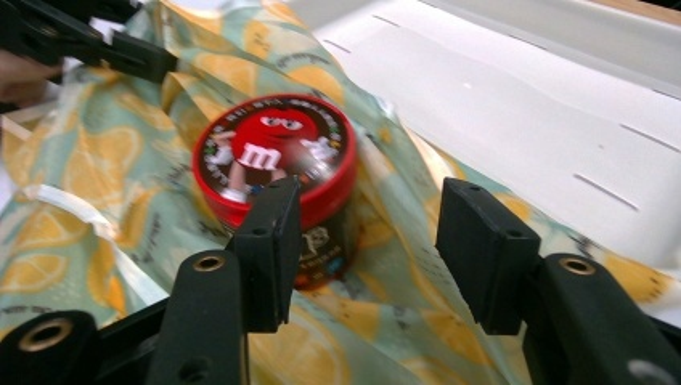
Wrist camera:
Prompt: How far from the camera would you say the red candy tin at (x=273, y=158) is? Tell me briefly.
Response: Somewhere near 129 mm.

Prompt: Let me know the depth of the spot at (x=347, y=223). Tell me briefly.
Response: I'd estimate 155 mm.

Prompt: Estimate how far from the lens the spot at (x=572, y=255) is. Tell me briefly.
Response: It's roughly 70 mm from the lens.

Prompt: Does the spot at (x=293, y=105) or the spot at (x=283, y=209) sit farther from the camera? Tell me briefly.
Response: The spot at (x=293, y=105), it's more distant.

